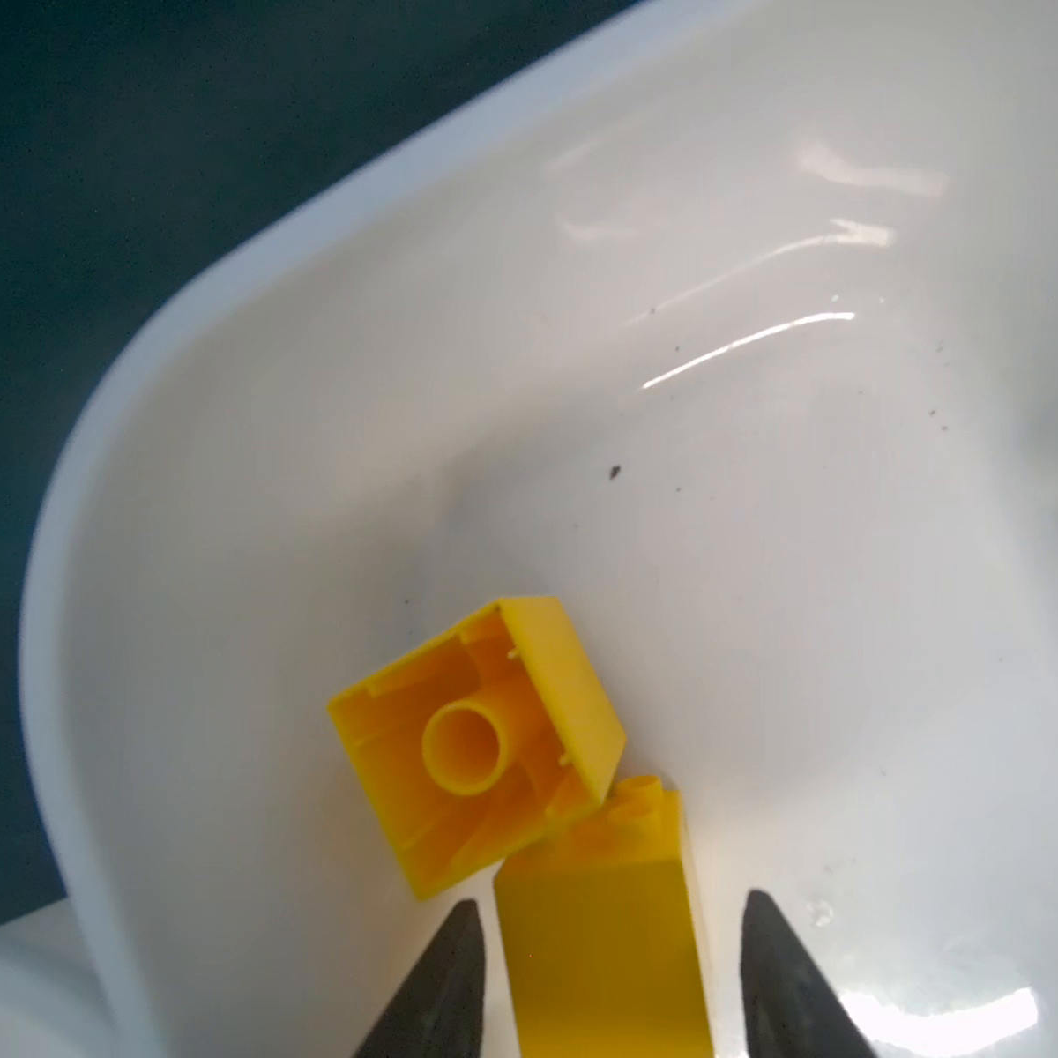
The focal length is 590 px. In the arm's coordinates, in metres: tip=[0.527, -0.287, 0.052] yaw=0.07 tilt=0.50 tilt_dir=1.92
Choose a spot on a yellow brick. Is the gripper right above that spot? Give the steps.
Yellow brick: at (606, 924)
Where the gripper would land: (601, 922)
Gap right in the picture ≈ 0.001 m
Gap up in the picture ≈ 0.003 m
Picture right, in the arm's axes = (cos(yaw), sin(yaw)) = (cos(0.07), sin(0.07)) = (0.998, 0.070)
Picture up, in the arm's axes = (-sin(yaw), cos(yaw)) = (-0.070, 0.998)
Move = gap right · picture right + gap up · picture up = 0.001 · (0.998, 0.070) + 0.003 · (-0.070, 0.998) = (0.001, 0.003) m
New position = tip + move = (0.527, -0.287) + (0.001, 0.003) = (0.528, -0.284) m
Distance to move = √(0.001² + 0.003²) = 0.003 m
Lined up (within 0.02 m)? 0.003 < 0.02, so yes
